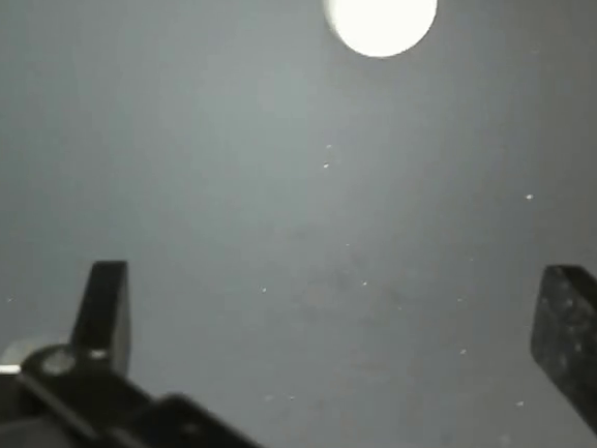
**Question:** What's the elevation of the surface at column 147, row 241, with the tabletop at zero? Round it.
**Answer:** It's 0 centimetres up.

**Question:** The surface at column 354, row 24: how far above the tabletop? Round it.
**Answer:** It's 10 centimetres up.

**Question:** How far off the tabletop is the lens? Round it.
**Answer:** The camera is at 44 centimetres.

